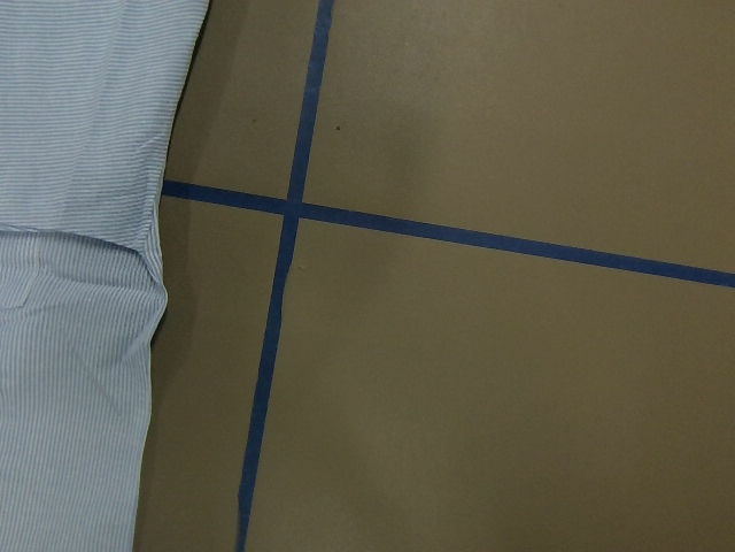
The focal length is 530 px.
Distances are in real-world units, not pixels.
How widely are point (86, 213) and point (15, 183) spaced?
1.84 inches

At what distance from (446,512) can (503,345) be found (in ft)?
0.393

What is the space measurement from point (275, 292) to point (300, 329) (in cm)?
2.9

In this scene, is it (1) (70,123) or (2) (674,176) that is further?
(2) (674,176)

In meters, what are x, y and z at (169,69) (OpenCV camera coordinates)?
(-0.122, -0.125, 0.325)

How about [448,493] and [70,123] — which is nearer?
[70,123]

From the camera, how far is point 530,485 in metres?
0.366

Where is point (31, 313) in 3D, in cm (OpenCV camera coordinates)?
(-20.7, 2.4, 32.5)

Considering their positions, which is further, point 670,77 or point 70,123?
point 670,77

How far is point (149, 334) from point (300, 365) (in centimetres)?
9.5

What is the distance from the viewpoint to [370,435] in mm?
355

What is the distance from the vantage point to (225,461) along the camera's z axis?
347 mm

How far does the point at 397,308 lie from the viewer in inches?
13.96

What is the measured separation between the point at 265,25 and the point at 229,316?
189 mm

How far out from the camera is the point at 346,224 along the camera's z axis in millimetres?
350

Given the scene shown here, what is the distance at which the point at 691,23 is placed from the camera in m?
0.369

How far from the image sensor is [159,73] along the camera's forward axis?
0.324m

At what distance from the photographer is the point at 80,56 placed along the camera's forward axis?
12.86 inches

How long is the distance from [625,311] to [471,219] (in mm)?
127

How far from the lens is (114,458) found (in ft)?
1.103

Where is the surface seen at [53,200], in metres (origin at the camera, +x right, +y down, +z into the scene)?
(-0.192, -0.045, 0.323)
